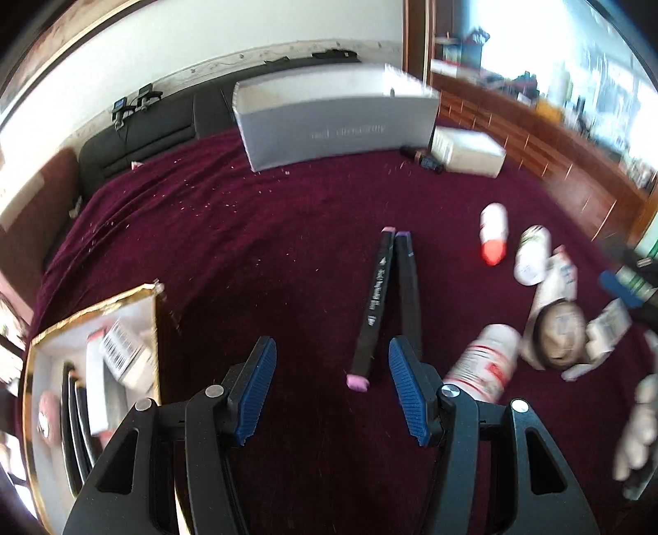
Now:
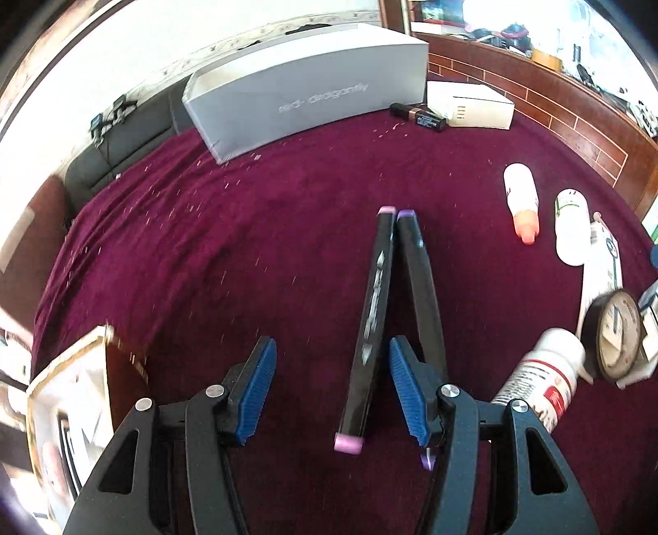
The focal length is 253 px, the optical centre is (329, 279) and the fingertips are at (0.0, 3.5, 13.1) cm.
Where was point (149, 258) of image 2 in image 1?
[185, 239]
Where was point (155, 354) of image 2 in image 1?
[190, 315]
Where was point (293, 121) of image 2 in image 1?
[320, 147]
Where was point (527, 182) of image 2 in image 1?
[502, 219]
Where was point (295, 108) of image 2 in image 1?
[324, 136]
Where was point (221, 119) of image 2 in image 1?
[263, 135]
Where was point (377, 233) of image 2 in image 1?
[380, 245]
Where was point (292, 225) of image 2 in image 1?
[315, 231]
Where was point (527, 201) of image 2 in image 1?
[498, 233]
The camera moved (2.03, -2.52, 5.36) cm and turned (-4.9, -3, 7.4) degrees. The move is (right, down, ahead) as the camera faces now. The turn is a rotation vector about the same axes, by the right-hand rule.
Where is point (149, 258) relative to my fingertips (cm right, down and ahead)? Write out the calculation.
In image 1: (185, 239)
Lens distortion: too large to triangulate
Depth ≈ 19.8 cm
Right of the camera ≈ -17.4 cm
Down from the camera ≈ -2.0 cm
From the fingertips = (right, down, depth) - fingertips = (-17.4, -2.0, 19.8) - (0.0, 3.5, 13.1) = (-17.4, -5.5, 6.7) cm
Would the fingertips close on that exact spot? no
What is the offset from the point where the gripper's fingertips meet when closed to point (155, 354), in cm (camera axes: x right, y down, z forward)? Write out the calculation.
In image 1: (190, 315)
Lens distortion: too large to triangulate
Depth ≈ 14.3 cm
Right of the camera ≈ -12.4 cm
Down from the camera ≈ 5.4 cm
From the fingertips = (right, down, depth) - fingertips = (-12.4, 5.4, 14.3) - (0.0, 3.5, 13.1) = (-12.4, 1.9, 1.2) cm
Would the fingertips close on that exact spot? no
